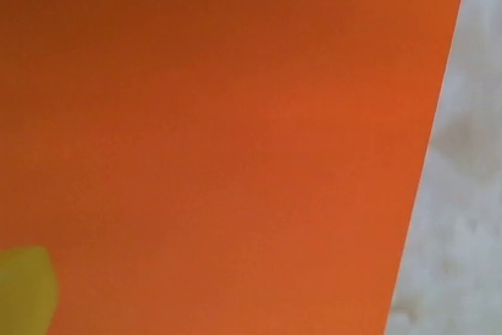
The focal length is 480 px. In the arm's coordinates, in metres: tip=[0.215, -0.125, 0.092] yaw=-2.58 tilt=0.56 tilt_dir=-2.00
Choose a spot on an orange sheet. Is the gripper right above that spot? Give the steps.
Orange sheet: pixel (176, 56)
Spot straight below the gripper: (183, 165)
Error right in the picture ≈ -0.002 m
Error up in the picture ≈ 0.037 m
Picture right, in the arm's axes = (cos(yaw), sin(yaw)) = (cos(-2.58), sin(-2.58)) = (-0.846, -0.533)
Picture up, in the arm's axes = (-sin(yaw), cos(yaw)) = (0.533, -0.846)
Move = error right × picture right + error up × picture up = -0.002 × (-0.846, -0.533) + 0.037 × (0.533, -0.846) = (0.021, -0.030) m
New position = tip + move = (0.215, -0.125) + (0.021, -0.030) = (0.236, -0.155) m
Length of the move = √(0.021² + (-0.030)²) = 0.037 m
Lined up (within 0.02 m)? 0.037 ≥ 0.02, so no
